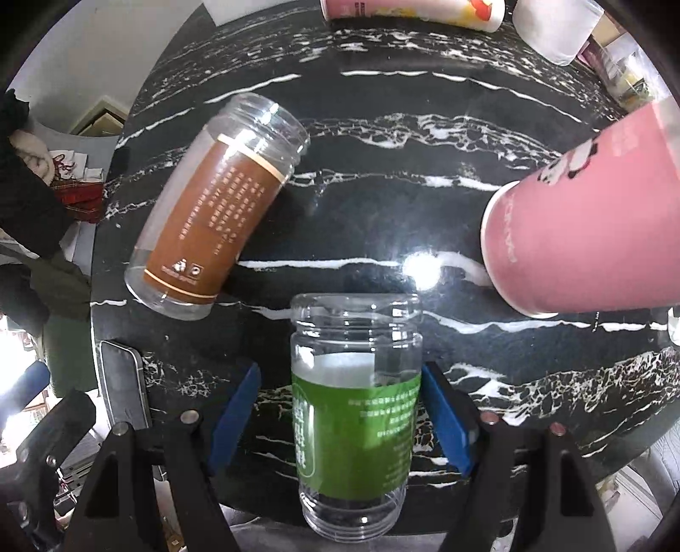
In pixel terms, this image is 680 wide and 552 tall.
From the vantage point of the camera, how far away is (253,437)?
0.16 metres

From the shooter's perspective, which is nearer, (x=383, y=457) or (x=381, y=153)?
(x=383, y=457)

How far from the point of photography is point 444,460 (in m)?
0.14

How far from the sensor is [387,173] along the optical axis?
144 millimetres

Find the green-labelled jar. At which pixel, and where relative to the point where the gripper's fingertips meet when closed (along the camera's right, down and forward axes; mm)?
[355,418], offset (5, 8, -45)

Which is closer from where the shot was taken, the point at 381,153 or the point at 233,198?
the point at 233,198

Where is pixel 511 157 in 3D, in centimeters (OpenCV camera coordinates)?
(11.8, -9.3, 13.1)

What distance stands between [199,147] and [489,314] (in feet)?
0.59

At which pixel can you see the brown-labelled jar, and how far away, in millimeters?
(217, 204), 105 millimeters

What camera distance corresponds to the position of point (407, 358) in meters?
0.09

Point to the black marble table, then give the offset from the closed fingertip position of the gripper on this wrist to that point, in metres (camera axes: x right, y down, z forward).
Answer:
(383, 178), offset (0.026, -0.105, 0.015)

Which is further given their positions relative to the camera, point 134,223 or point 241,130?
point 134,223

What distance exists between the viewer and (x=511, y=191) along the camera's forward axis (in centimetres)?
11.2

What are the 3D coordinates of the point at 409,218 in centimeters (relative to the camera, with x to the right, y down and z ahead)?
(4.1, -4.3, 14.2)

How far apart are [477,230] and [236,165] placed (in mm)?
135

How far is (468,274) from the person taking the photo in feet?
0.45

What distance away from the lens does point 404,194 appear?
0.14 m

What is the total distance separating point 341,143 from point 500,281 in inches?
5.04

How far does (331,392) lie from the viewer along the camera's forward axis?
0.09 meters

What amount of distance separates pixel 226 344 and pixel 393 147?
0.17 meters
